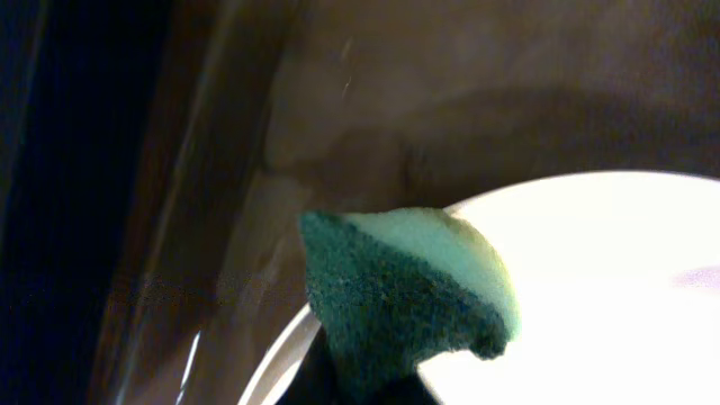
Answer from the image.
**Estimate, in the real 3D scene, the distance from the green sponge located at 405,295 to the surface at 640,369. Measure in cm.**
8

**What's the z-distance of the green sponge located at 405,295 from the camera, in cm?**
7

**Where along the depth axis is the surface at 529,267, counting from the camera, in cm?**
9

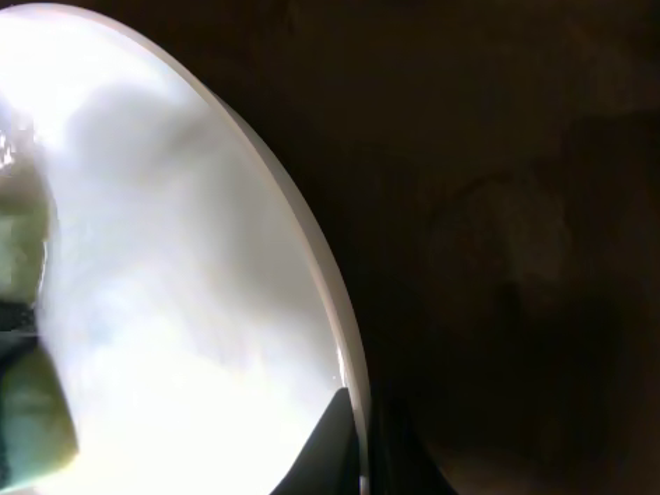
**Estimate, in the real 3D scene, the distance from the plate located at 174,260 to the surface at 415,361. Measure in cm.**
7

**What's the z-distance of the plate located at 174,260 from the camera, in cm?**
13

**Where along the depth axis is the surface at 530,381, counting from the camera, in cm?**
9

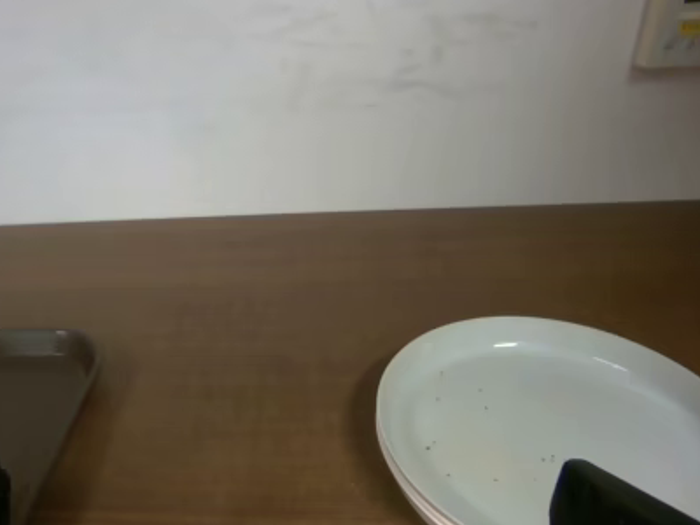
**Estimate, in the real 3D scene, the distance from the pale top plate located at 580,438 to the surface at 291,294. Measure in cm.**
24

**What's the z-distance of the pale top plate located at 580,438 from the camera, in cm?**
33

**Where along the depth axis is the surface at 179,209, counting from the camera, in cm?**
61

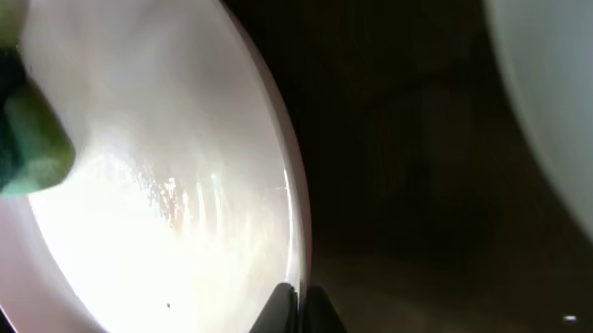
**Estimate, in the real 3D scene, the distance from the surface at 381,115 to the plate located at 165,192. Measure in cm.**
8

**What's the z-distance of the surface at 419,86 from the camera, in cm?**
9

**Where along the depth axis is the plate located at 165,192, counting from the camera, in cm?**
13

